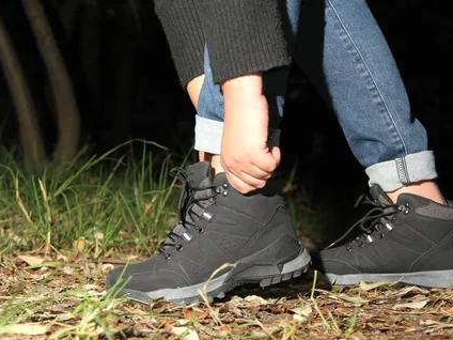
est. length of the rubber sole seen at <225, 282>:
0.9 feet
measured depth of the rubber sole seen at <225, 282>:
5.1 feet
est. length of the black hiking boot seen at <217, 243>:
0.9 feet
